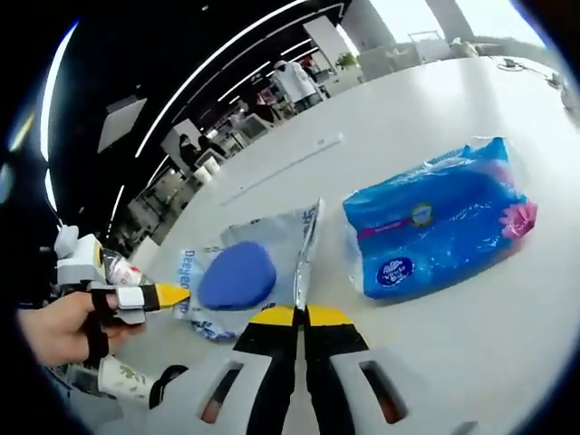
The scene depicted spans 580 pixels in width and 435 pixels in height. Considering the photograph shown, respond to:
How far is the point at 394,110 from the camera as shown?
0.905ft

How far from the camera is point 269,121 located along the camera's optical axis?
2319 mm

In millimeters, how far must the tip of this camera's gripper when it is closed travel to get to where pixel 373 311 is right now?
44

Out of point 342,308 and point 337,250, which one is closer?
point 342,308

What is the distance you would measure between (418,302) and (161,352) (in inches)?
12.09

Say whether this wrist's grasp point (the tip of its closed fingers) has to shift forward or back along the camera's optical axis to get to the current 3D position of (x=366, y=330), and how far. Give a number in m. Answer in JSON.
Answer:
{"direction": "back", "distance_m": 0.036}

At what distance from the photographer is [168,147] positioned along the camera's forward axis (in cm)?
389.2

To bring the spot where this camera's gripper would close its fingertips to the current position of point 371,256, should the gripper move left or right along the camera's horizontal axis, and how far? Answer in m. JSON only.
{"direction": "right", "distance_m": 0.034}

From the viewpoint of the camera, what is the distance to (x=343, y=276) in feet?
0.417

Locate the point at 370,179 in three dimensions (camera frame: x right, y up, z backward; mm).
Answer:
(73, 42, -183)

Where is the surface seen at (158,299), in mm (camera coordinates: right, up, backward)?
(-154, -86, -154)

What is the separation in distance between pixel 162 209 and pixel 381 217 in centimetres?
516.3

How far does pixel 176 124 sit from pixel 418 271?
18.547 ft

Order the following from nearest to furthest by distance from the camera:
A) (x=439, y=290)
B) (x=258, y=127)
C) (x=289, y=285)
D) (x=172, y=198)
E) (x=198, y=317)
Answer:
(x=439, y=290)
(x=289, y=285)
(x=198, y=317)
(x=258, y=127)
(x=172, y=198)

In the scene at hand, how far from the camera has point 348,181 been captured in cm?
20.3

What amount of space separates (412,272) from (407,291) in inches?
0.44

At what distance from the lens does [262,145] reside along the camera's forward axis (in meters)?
0.672

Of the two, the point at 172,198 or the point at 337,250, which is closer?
the point at 337,250

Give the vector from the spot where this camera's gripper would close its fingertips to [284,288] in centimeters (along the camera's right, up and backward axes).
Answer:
(-2.3, 0.3, -1.4)

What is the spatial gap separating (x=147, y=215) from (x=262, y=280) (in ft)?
17.164

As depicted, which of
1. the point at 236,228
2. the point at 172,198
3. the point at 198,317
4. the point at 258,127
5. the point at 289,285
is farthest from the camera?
the point at 172,198

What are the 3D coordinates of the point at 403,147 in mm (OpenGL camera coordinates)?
(123, 87, -189)

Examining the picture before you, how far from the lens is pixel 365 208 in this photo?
4.07 inches

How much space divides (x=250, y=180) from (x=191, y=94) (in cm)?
512.4

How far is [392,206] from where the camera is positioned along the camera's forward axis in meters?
0.102

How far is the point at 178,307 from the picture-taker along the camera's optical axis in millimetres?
182
